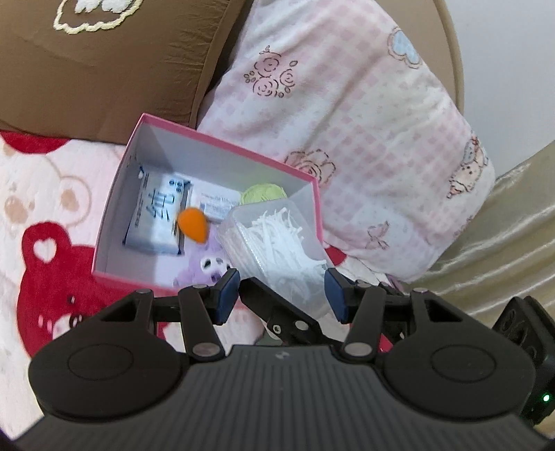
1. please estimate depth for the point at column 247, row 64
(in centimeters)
32.2 cm.
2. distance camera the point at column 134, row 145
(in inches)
12.2 in.
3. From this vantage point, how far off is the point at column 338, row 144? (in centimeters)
40.2 cm.
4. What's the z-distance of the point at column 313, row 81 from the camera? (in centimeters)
32.2 cm.
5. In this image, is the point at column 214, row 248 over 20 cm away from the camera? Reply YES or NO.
YES.
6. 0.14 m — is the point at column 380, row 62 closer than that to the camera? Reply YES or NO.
NO.
